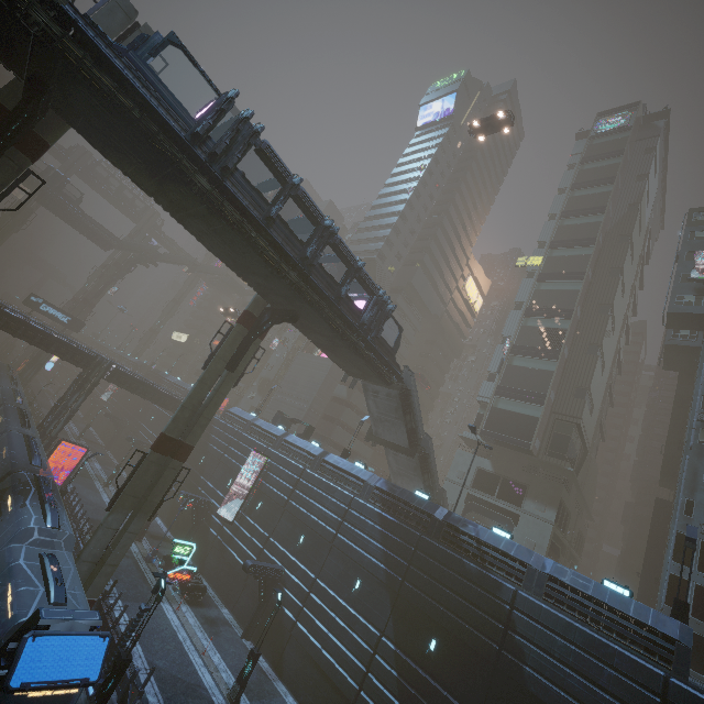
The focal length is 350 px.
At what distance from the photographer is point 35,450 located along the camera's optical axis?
75.2ft

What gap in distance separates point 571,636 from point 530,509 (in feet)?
73.0

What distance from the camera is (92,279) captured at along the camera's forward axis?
245 feet

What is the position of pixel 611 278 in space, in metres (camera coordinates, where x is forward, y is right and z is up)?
(45.81, 33.72, 9.52)

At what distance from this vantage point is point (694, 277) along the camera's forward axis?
3572cm

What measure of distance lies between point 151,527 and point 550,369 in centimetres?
4628

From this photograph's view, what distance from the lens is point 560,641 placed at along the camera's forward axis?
16625 millimetres

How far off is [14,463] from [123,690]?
50.0 feet

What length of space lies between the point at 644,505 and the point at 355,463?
67.3m

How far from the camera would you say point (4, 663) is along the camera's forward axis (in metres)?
10.4

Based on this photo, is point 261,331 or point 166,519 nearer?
point 261,331

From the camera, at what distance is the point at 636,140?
183ft

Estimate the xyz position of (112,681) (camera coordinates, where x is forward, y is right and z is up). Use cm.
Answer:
(1422, -966, -1331)

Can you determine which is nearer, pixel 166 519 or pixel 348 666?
pixel 348 666

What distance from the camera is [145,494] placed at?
2053 cm

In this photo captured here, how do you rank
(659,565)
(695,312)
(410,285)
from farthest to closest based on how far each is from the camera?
(410,285)
(659,565)
(695,312)

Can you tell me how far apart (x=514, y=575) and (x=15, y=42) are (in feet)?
103

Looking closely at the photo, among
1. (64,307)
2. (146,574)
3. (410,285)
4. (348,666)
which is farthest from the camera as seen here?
(64,307)

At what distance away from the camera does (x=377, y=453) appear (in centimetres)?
5816

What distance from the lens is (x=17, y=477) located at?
20000mm

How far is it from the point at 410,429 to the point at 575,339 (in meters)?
28.6

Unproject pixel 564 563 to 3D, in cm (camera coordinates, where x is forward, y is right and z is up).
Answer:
(4178, 2526, -2513)

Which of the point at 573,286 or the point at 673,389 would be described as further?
the point at 673,389
